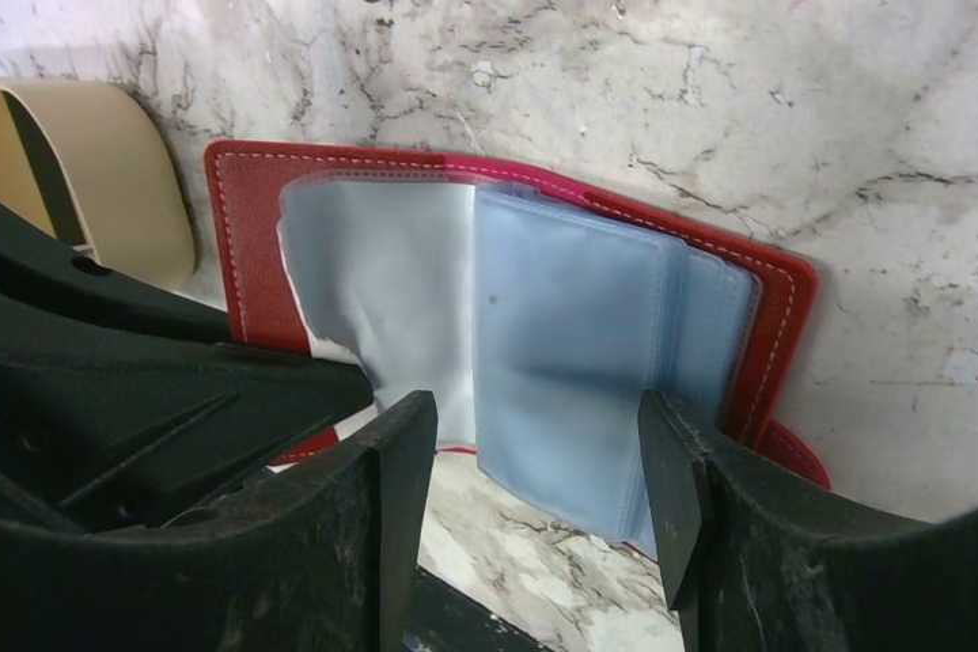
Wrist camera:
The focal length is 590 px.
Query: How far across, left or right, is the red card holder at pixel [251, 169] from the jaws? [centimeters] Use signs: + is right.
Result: -7.1
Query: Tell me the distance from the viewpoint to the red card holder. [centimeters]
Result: 14.5
